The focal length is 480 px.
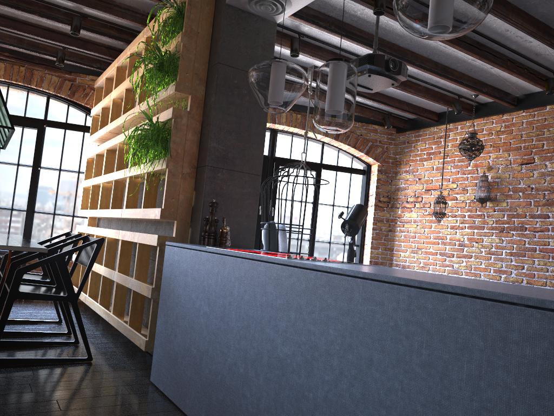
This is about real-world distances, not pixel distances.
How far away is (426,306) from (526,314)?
0.26 m

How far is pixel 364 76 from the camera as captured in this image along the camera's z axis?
3506 millimetres

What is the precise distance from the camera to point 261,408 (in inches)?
71.4

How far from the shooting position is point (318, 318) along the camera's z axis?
1.59 metres

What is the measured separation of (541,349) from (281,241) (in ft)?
12.8

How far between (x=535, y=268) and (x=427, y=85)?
7.16ft

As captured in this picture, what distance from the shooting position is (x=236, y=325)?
2.05 meters

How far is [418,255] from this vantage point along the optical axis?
610 centimetres

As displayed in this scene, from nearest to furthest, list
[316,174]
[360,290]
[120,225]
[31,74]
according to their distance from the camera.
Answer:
[360,290] → [120,225] → [31,74] → [316,174]

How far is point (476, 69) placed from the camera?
4574 millimetres

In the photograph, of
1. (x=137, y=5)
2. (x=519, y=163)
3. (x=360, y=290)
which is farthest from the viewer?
(x=519, y=163)

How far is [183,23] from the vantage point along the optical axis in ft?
11.0

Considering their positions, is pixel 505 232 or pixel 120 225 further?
pixel 505 232

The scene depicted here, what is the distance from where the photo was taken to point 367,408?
4.45 feet

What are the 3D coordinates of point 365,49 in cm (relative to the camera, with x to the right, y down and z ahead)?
(81, -147, 437)

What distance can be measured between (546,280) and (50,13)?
5222 mm

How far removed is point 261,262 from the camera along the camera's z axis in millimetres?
1937

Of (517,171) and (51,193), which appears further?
(51,193)

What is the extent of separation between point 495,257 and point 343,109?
3.77 m

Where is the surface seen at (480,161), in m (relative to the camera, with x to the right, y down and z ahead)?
(2.34, -0.57, 5.51)

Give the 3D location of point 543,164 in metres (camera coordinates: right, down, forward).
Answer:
(2.72, -0.47, 4.88)

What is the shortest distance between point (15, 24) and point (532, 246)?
5457 millimetres

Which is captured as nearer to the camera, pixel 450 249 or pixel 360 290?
pixel 360 290
